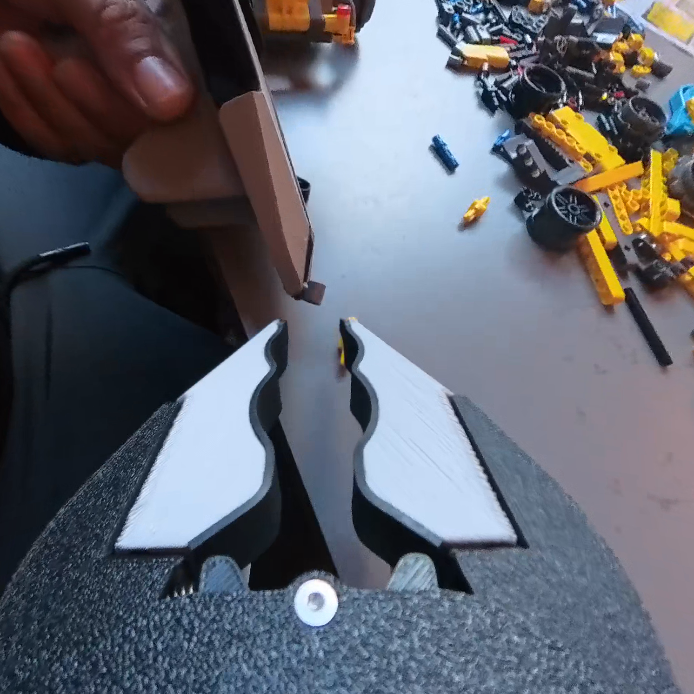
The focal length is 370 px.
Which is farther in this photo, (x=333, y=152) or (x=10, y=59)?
(x=333, y=152)

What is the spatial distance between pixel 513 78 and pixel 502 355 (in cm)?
21.6

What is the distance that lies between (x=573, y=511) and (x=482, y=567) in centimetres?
2.3

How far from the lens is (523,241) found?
8.89 inches

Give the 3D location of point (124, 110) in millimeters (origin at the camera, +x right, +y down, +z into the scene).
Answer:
(-83, -88, 138)

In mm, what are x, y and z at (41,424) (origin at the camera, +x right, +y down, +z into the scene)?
(-171, 44, 195)

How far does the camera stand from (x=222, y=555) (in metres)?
0.062

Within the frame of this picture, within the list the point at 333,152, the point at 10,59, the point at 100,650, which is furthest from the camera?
the point at 333,152

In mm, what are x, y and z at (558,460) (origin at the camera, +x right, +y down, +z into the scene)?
(94, 51, 173)

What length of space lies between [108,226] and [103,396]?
13.9 centimetres

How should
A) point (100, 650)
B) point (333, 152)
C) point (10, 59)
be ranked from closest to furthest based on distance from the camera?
point (100, 650) → point (10, 59) → point (333, 152)

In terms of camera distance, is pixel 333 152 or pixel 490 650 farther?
pixel 333 152

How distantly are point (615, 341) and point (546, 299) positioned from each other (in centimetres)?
4.2

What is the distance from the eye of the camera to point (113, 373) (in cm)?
22.1

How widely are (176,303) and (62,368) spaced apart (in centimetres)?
9.6

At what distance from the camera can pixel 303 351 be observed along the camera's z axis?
164 mm

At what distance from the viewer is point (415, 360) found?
0.577 feet

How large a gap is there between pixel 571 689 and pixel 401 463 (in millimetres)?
40

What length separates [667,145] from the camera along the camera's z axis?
299mm

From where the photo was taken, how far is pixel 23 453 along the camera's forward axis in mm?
187

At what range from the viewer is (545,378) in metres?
0.189

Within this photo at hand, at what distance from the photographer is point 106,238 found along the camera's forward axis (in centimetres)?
27.0
